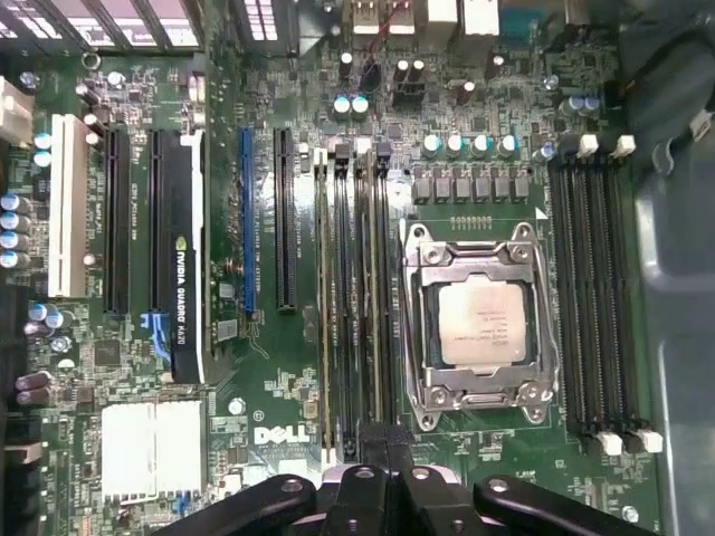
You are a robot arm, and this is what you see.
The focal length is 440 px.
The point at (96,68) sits 22.2 cm from the camera.
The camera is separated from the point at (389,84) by 23.3 cm.
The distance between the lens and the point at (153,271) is 21.3 cm.
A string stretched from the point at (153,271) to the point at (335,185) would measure 9.8 cm.
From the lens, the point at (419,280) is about 22.1 cm away.
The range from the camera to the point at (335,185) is 22.3 cm.
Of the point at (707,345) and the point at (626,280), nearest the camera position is the point at (707,345).
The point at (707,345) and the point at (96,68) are 32.1 cm apart.
